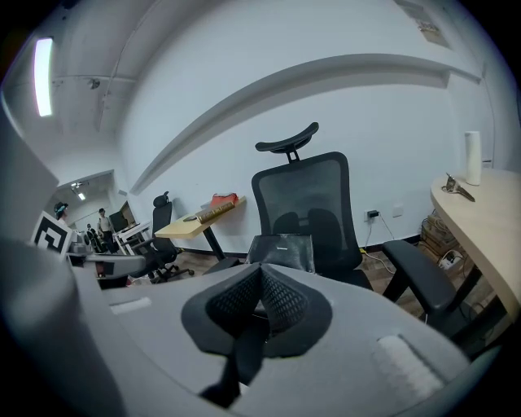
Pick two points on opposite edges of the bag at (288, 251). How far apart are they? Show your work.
Actual size ≈ 22.0 cm
Opposite edges: (249, 250), (313, 253)
Size in the image = sqrt((313 - 249)^2 + (253 - 250)^2) = 64 px
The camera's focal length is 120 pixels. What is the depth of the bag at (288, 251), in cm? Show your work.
Distance from the camera = focal length * actual size / size in the image = 120 * 22.0 / 64 = 41.2 cm
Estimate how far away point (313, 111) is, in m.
0.628
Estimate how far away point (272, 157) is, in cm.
83.5
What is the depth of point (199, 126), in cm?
90.2
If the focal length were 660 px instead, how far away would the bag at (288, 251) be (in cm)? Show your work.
Distance from the camera = focal length * actual size / size in the image = 660 * 22.0 / 64 = 226.9 cm
